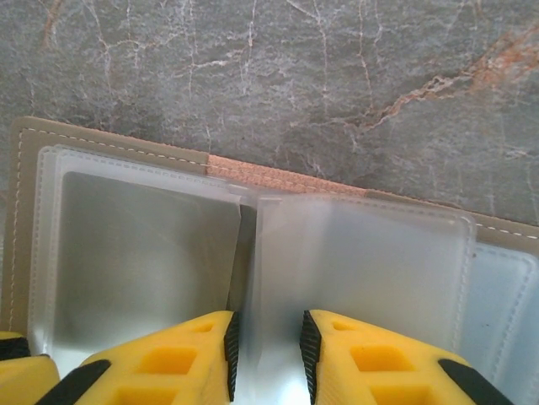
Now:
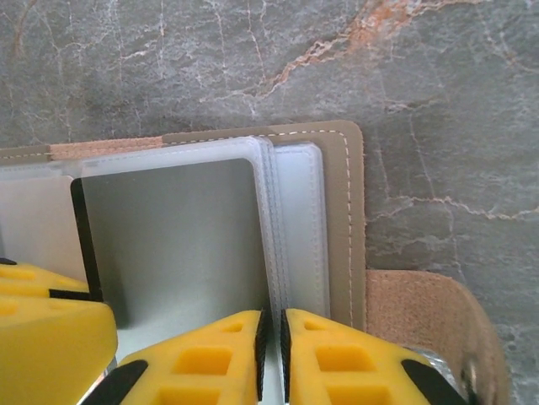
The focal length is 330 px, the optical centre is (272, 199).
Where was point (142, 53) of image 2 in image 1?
[222, 63]
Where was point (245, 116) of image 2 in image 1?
[345, 147]
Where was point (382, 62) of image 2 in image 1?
[506, 106]
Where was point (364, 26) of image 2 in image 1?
[490, 67]
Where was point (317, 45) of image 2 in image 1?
[436, 81]
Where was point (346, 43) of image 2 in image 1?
[469, 82]
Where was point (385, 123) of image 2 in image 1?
[501, 169]
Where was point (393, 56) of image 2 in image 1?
[518, 101]
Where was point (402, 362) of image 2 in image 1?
on the gripper
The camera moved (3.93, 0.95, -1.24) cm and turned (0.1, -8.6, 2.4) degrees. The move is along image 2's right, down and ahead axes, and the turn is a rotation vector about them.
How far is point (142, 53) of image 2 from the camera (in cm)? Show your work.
Match in image 1: (222, 63)
Lens distortion: small
Without the rotation = (222, 63) rotated by (-0.1, 8.6, -2.4) degrees = (266, 67)
Parallax in x = 266 - 142 = 124 px
Pixels from centre = 266 - 272 = -6 px
Depth = (focal length * move right - pixels from centre * move ahead) / parallax = (330 * 3.93 - (-6) * (-1.24)) / 124 = (1296.9 - 7.44) / 124 = 1289.46 / 124 = 10.4 cm
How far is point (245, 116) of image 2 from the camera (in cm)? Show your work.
Match in image 1: (345, 147)
Lens distortion: small
Without the rotation = (345, 147) rotated by (-0.1, 8.6, -2.4) degrees = (397, 141)
Parallax in x = 397 - 245 = 152 px
Pixels from centre = 397 - 272 = 125 px
Depth = (focal length * move right - pixels from centre * move ahead) / parallax = (330 * 3.93 - 125 * (-1.24)) / 152 = (1296.9 - (-155)) / 152 = 1451.9 / 152 = 9.6 cm
